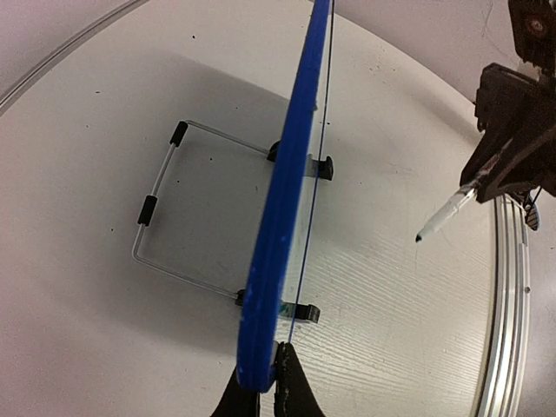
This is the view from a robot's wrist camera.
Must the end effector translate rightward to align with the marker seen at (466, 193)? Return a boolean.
True
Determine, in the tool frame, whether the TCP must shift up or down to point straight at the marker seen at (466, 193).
Up
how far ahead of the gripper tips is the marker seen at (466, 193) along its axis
Approx. 67 millimeters
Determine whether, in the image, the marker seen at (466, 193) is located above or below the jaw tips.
Above
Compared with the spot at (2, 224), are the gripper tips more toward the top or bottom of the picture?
Bottom
